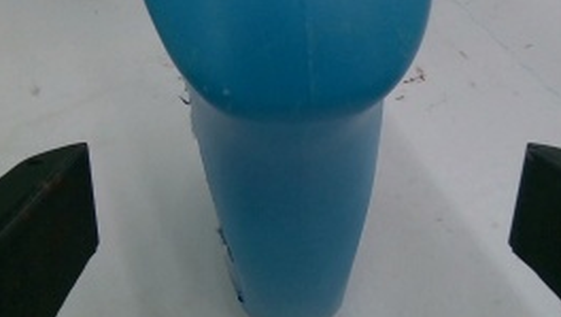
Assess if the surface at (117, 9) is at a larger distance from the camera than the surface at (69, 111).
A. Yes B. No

A.

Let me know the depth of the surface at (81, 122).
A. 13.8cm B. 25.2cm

B.

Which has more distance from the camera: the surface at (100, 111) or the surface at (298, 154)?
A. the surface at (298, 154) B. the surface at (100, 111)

B.

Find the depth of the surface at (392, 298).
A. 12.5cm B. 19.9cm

B.

